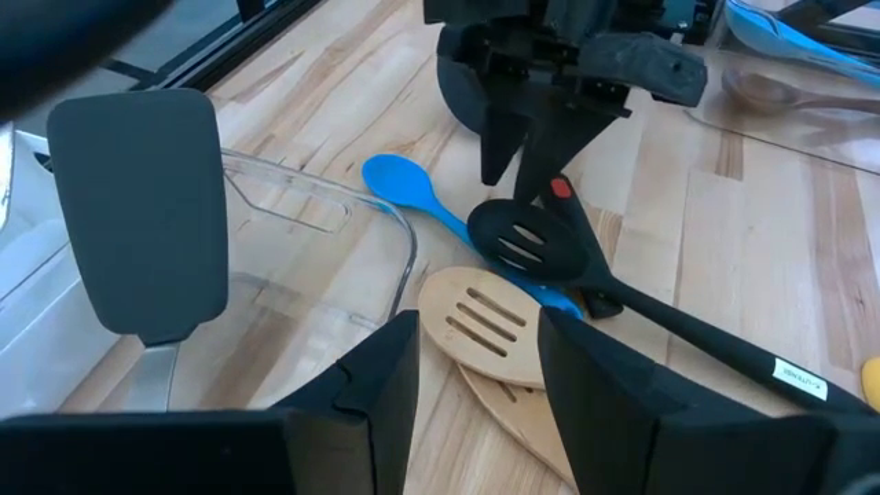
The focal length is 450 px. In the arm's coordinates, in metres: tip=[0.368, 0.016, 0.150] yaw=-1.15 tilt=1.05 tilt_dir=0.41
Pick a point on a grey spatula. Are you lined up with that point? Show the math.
Grey spatula: pixel (132, 139)
Going straight down, the gripper lands at: (458, 484)
Error right in the image ~ -0.161 m
Error up in the image ~ 0.123 m
Image right, in the arm's axes = (cos(yaw), sin(yaw)) = (cos(-1.15), sin(-1.15)) = (0.408, -0.913)
Image up, in the arm's axes = (-sin(yaw), cos(yaw)) = (0.913, 0.408)
Move = error right * image right + error up * image up = -0.161 * (0.408, -0.913) + 0.123 * (0.913, 0.408) = (0.047, 0.197) m
New position = tip + move = (0.368, 0.016) + (0.047, 0.197) = (0.415, 0.213) m
Length of the move = sqrt(0.047**2 + 0.197**2) = 0.203 m
Lined up (within 0.02 m)? 0.203 >= 0.02, so no
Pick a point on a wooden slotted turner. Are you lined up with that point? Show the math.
Wooden slotted turner: pixel (477, 311)
Going straight down, the gripper lands at: (458, 484)
Error right in the image ~ 0.013 m
Error up in the image ~ 0.093 m
Image right, in the arm's axes = (cos(yaw), sin(yaw)) = (cos(-1.15), sin(-1.15)) = (0.408, -0.913)
Image up, in the arm's axes = (-sin(yaw), cos(yaw)) = (0.913, 0.408)
Move = error right * image right + error up * image up = 0.013 * (0.408, -0.913) + 0.093 * (0.913, 0.408) = (0.090, 0.026) m
New position = tip + move = (0.368, 0.016) + (0.090, 0.026) = (0.458, 0.042) m
Length of the move = sqrt(0.090**2 + 0.026**2) = 0.094 m
Lined up (within 0.02 m)? 0.094 >= 0.02, so no
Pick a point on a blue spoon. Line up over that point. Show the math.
Blue spoon: pixel (395, 178)
Going straight down, the gripper lands at: (458, 484)
Error right in the image ~ -0.045 m
Error up in the image ~ 0.210 m
Image right, in the arm's axes = (cos(yaw), sin(yaw)) = (cos(-1.15), sin(-1.15)) = (0.408, -0.913)
Image up, in the arm's axes = (-sin(yaw), cos(yaw)) = (0.913, 0.408)
Move = error right * image right + error up * image up = -0.045 * (0.408, -0.913) + 0.210 * (0.913, 0.408) = (0.173, 0.127) m
New position = tip + move = (0.368, 0.016) + (0.173, 0.127) = (0.541, 0.143) m
Length of the move = sqrt(0.173**2 + 0.127**2) = 0.215 m
Lined up before moving (within 0.02 m)? 0.215 >= 0.02, so no
